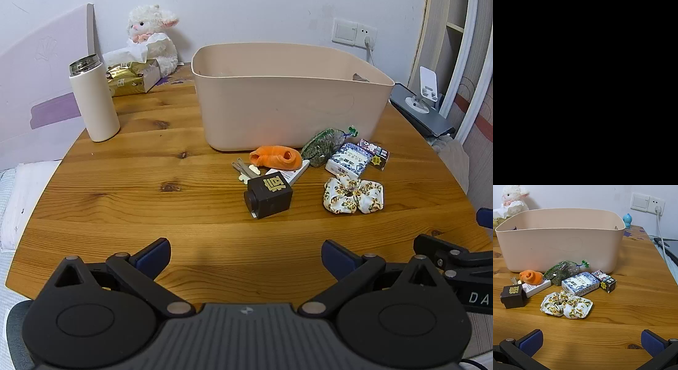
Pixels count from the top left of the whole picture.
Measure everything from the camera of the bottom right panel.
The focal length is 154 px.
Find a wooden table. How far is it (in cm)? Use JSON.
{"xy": [636, 311], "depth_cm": 29.1}
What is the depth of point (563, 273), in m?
0.310
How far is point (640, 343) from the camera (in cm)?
23.8
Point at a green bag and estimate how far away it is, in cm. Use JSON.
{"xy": [560, 271], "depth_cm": 30.5}
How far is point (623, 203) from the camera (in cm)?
65.6
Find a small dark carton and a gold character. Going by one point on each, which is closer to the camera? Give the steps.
Small dark carton: pixel (605, 278), depth ≈ 31.8 cm
Gold character: pixel (514, 290), depth ≈ 26.3 cm
Depths: 26.3 < 31.8
Closer to the camera: gold character
